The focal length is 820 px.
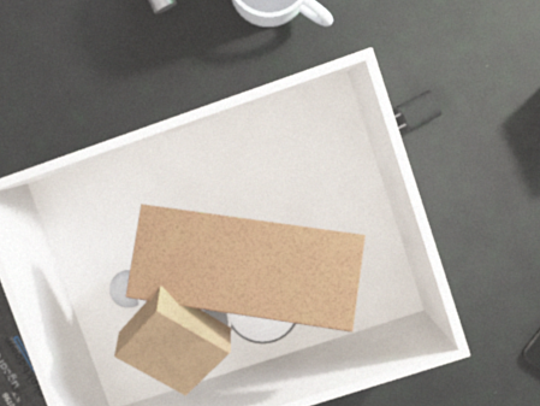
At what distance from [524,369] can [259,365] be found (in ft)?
0.999

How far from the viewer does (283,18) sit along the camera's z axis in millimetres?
867

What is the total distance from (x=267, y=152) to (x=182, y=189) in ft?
0.347

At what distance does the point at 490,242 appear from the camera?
94.0 centimetres

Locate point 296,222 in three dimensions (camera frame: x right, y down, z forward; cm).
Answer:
(3.0, 2.2, 93.2)

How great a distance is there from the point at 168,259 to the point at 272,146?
0.211 metres

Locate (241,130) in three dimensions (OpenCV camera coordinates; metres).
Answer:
(-0.033, -0.081, 0.922)

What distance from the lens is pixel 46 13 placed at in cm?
91.0

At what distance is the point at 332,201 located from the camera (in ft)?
3.053

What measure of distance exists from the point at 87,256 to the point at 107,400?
0.175 metres

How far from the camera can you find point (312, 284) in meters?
0.772

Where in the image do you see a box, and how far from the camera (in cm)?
(173, 342), 76.5 cm

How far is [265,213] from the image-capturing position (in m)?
0.931

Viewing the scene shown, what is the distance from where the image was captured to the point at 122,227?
36.65 inches

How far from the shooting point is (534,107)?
0.926m
